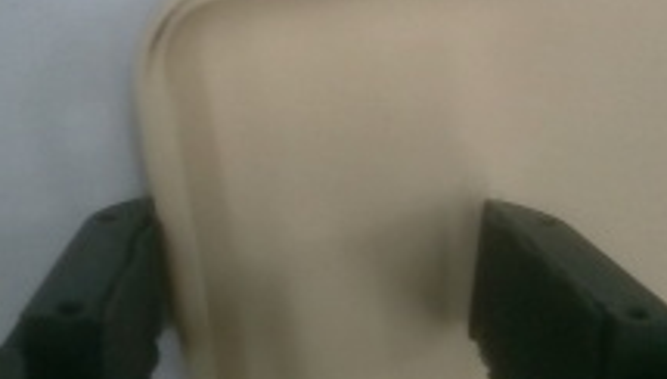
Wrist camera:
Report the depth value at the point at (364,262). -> That's 11.2 centimeters.
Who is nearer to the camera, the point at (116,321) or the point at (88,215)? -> The point at (116,321) is nearer.
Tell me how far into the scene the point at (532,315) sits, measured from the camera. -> Somewhere near 8.1 centimeters.
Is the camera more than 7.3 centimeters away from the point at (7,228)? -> yes
